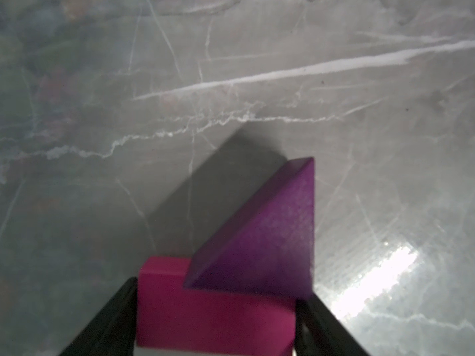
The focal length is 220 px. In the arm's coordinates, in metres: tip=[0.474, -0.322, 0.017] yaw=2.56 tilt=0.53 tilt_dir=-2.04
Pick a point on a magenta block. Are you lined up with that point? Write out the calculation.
Magenta block: pixel (213, 316)
Where the gripper would land: (221, 288)
Error right in the picture ~ -0.001 m
Error up in the picture ~ -0.002 m
Picture right, in the arm's axes = (cos(yaw), sin(yaw)) = (cos(2.56), sin(2.56)) = (-0.836, 0.549)
Picture up, in the arm's axes = (-sin(yaw), cos(yaw)) = (-0.549, -0.836)
Move = error right * picture right + error up * picture up = -0.001 * (-0.836, 0.549) + (-0.002) * (-0.549, -0.836) = (0.002, 0.001) m
Goal = tip + move = (0.474, -0.322) + (0.002, 0.001) = (0.476, -0.321) m
Distance to move = sqrt(0.002**2 + 0.001**2) = 0.002 m
Lined up (within 0.02 m)? 0.002 < 0.02, so yes
